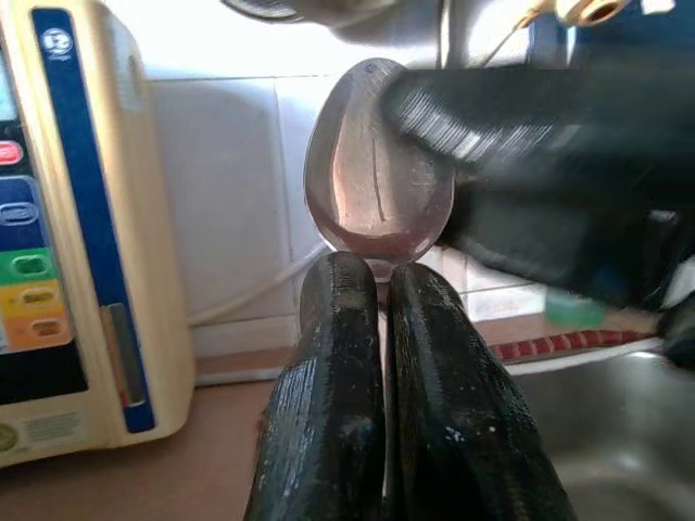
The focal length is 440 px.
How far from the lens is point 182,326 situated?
0.35 meters

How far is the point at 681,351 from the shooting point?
9.7cm

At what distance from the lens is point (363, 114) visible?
0.386ft

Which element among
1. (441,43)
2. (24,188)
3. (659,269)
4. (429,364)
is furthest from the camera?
(441,43)

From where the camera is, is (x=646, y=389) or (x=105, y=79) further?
(x=646, y=389)

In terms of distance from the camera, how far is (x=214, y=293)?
0.44 meters

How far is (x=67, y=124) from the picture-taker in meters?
0.24

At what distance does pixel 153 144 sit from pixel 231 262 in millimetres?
146

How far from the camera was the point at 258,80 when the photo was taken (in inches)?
16.68

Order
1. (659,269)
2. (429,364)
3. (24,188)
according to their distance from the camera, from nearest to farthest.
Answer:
(429,364) → (659,269) → (24,188)

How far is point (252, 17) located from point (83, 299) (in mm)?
305

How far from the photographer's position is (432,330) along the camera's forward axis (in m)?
0.07

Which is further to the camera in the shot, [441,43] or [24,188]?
[441,43]

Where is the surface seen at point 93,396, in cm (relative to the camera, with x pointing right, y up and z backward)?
(-15.7, -8.5, -27.2)

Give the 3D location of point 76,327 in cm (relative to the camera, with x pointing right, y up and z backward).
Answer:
(-16.1, -4.0, -26.1)

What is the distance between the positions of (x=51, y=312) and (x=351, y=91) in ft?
0.77

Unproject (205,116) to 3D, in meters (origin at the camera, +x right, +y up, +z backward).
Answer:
(-0.135, 0.138, -0.418)

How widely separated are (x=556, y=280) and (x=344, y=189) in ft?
0.19

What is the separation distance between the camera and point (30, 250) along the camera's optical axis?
247 mm

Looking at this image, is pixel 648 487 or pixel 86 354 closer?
pixel 86 354

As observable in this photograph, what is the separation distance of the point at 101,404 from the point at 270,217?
9.07 inches

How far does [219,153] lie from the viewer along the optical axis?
426 mm

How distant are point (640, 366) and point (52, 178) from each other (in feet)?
1.71
